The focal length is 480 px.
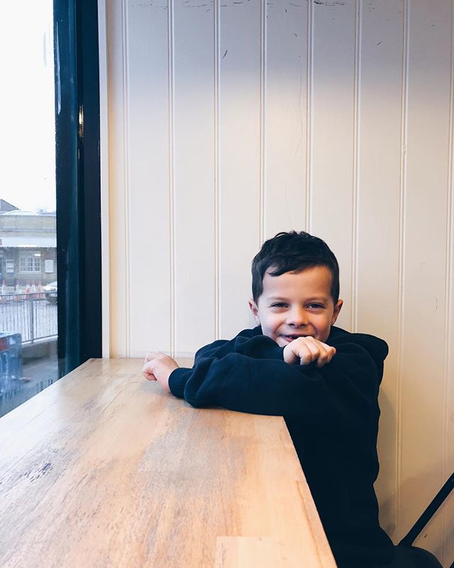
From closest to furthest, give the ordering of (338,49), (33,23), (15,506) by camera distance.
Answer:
(15,506) < (33,23) < (338,49)

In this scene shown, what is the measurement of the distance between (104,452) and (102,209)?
2.73ft

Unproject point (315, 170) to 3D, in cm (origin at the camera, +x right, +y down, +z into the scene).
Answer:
(25, -32, 134)

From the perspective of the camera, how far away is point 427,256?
1348 mm

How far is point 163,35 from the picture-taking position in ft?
4.35

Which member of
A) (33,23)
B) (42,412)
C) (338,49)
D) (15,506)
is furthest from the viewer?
(338,49)

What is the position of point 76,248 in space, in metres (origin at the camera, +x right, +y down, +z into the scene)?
(-0.42, -0.10, 1.35)

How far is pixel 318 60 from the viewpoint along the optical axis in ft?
4.35

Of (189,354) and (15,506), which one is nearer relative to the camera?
(15,506)

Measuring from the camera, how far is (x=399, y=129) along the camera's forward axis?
133 centimetres

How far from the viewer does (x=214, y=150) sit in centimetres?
134

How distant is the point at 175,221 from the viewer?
53.0 inches

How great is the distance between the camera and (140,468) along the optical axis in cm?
61

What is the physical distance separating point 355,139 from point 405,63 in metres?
0.25

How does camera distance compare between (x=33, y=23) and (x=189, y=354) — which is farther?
(x=189, y=354)

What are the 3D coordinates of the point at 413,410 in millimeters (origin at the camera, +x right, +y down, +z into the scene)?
(535, 364, 1378)

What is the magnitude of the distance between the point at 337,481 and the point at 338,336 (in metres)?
0.30

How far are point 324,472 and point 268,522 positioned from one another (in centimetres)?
45

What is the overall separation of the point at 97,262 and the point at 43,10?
0.65 metres

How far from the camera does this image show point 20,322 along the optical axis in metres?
1.10

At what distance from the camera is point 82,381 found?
1.09 metres

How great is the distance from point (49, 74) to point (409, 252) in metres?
1.07

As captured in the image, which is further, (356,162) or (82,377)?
(356,162)
